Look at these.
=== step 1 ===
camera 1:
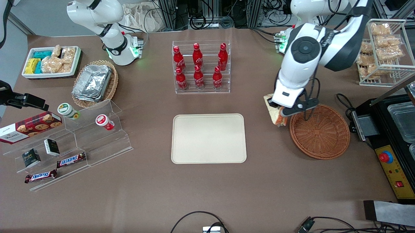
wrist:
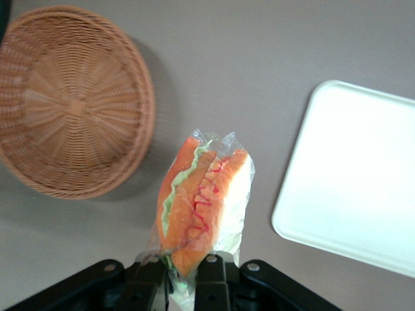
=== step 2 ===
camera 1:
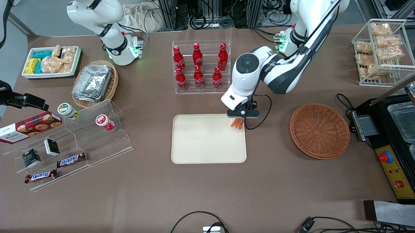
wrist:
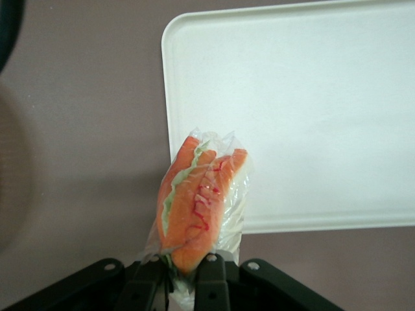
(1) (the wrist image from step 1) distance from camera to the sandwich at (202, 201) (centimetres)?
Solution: 14.6
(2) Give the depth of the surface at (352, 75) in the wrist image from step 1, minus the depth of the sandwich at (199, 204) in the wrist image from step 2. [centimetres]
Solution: 24.6
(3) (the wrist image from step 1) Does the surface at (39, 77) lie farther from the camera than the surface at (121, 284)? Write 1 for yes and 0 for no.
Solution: 1
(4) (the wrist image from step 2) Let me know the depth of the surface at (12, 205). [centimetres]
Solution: 33.7
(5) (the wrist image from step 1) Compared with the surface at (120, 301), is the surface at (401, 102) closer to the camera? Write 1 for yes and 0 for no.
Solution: 0
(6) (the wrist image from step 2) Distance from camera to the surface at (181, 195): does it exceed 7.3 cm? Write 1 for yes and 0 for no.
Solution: 1
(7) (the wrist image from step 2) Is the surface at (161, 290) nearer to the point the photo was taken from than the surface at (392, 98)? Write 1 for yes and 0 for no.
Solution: 1
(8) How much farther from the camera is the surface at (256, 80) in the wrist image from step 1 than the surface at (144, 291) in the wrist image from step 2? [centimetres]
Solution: 31.4
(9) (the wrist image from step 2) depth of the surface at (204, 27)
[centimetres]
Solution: 29.5
